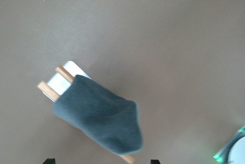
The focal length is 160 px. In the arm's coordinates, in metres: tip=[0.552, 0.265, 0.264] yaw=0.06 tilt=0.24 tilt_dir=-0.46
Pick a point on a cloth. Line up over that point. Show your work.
Cloth: at (100, 118)
Where the gripper would land: (92, 120)
Offset right in the image ≈ 0.016 m
Offset up in the image ≈ 0.001 m
Image right, in the arm's axes = (cos(yaw), sin(yaw)) = (cos(0.06), sin(0.06)) = (0.998, 0.060)
Image up, in the arm's axes = (-sin(yaw), cos(yaw)) = (-0.060, 0.998)
Move = offset right × image right + offset up × image up = 0.016 × (0.998, 0.060) + 0.001 × (-0.060, 0.998) = (0.016, 0.002) m
New position = tip + move = (0.552, 0.265) + (0.016, 0.002) = (0.568, 0.267) m
Distance to move = √(0.016² + 0.002²) = 0.016 m
Already lined up (within 0.02 m)? 0.016 < 0.02, so yes
